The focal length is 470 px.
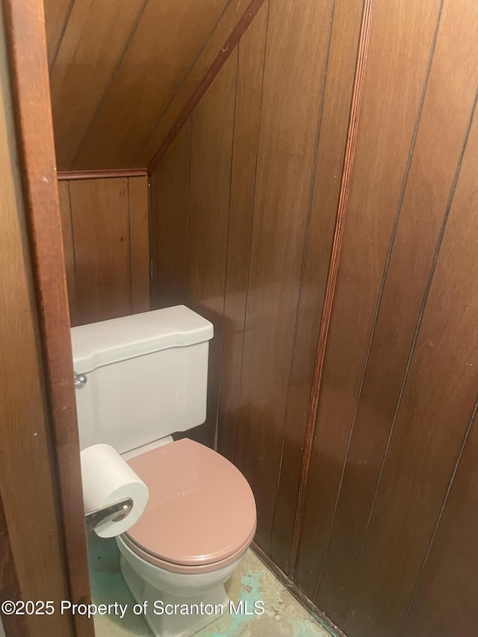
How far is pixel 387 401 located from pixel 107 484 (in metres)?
0.67

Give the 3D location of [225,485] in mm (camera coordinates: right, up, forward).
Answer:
(-40, -481, 1349)

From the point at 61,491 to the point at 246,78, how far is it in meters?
1.07

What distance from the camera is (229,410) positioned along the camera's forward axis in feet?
5.25

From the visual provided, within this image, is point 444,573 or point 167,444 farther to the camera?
point 167,444

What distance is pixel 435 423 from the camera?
3.35 ft

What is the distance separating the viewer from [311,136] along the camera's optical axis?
1081 millimetres

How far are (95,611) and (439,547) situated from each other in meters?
1.06

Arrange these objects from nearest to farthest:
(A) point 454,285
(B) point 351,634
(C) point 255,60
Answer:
(A) point 454,285 → (C) point 255,60 → (B) point 351,634

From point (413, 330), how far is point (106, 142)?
1.04 m

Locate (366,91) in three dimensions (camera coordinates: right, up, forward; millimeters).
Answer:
(263, 468, 968)

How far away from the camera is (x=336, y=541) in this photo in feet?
4.37

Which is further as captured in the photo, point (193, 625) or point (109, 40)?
point (193, 625)

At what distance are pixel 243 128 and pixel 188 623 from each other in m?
1.44

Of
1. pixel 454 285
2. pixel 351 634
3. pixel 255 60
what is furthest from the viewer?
pixel 351 634

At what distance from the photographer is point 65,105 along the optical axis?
122cm

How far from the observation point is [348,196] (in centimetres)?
105

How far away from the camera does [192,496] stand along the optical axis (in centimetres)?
130

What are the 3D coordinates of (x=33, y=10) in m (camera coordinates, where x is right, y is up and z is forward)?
(-0.15, 0.23, 0.35)

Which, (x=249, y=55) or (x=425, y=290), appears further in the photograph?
(x=249, y=55)

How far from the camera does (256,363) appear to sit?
1.43m

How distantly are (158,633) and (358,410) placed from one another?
0.90 meters

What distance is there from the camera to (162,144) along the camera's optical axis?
152cm
